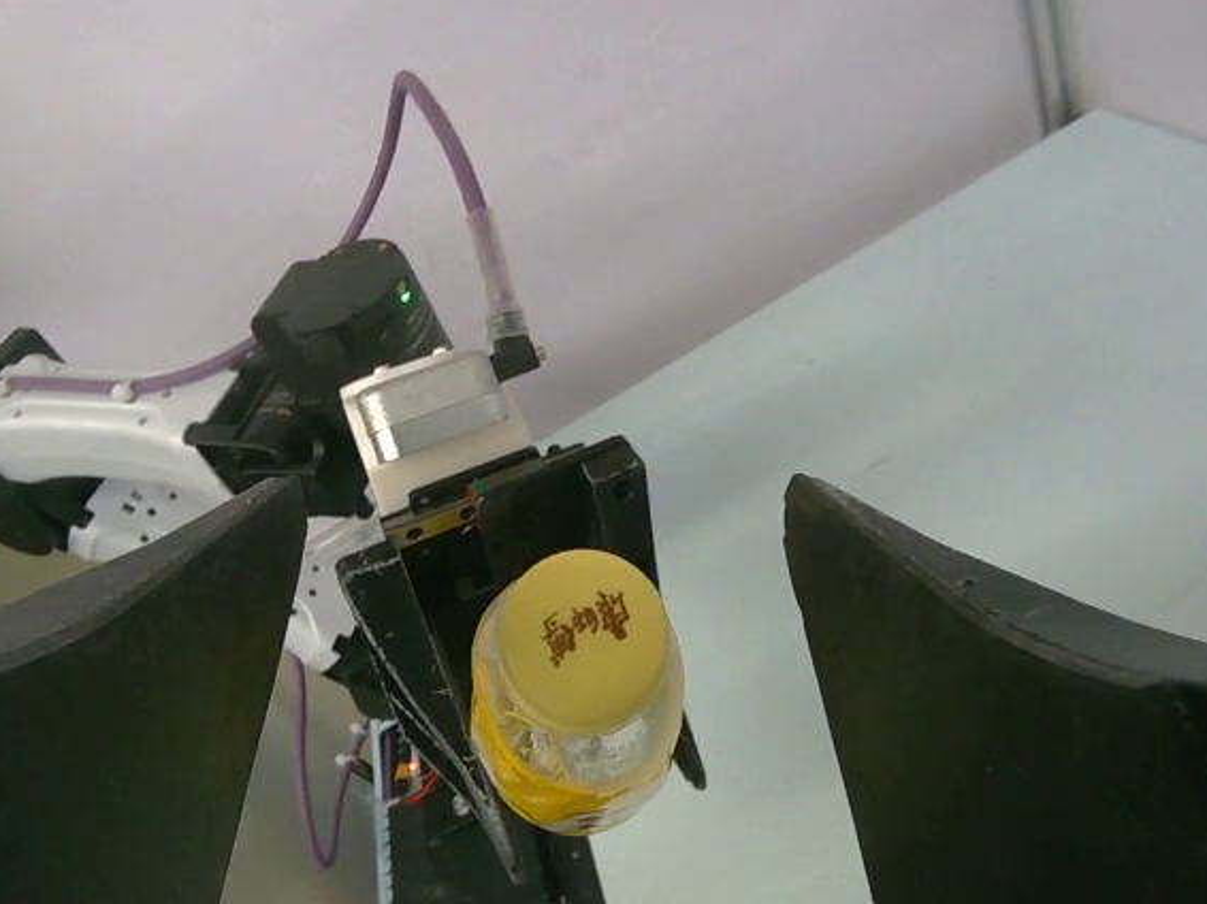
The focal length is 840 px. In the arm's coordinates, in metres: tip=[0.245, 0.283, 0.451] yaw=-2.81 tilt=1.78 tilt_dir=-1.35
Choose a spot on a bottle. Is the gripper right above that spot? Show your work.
Bottle: at (578, 685)
Spot straight below the gripper: (573, 535)
Offset right in the picture ≈ -0.005 m
Offset up in the picture ≈ -0.024 m
Picture right, in the arm's axes = (cos(yaw), sin(yaw)) = (cos(-2.81), sin(-2.81)) = (-0.946, -0.326)
Picture up, in the arm's axes = (-sin(yaw), cos(yaw)) = (0.326, -0.946)
Move = offset right × picture right + offset up × picture up = -0.005 × (-0.946, -0.326) + (-0.024) × (0.326, -0.946) = (-0.003, 0.024) m
Goal = tip + move = (0.245, 0.283) + (-0.003, 0.024) = (0.242, 0.307) m
Length of the move = √((-0.003)² + 0.024²) = 0.024 m
Lined up (within 0.02 m)? 0.024 ≥ 0.02, so no
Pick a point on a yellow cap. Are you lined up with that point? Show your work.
Yellow cap: at (585, 627)
Spot straight below the gripper: (573, 535)
Offset right in the picture ≈ -0.001 m
Offset up in the picture ≈ -0.015 m
Picture right, in the arm's axes = (cos(yaw), sin(yaw)) = (cos(-2.81), sin(-2.81)) = (-0.946, -0.326)
Picture up, in the arm's axes = (-sin(yaw), cos(yaw)) = (0.326, -0.946)
Move = offset right × picture right + offset up × picture up = -0.001 × (-0.946, -0.326) + (-0.015) × (0.326, -0.946) = (-0.004, 0.015) m
Goal = tip + move = (0.245, 0.283) + (-0.004, 0.015) = (0.241, 0.298) m
Length of the move = √((-0.004)² + 0.015²) = 0.016 m
Lined up (within 0.02 m)? 0.016 < 0.02, so yes
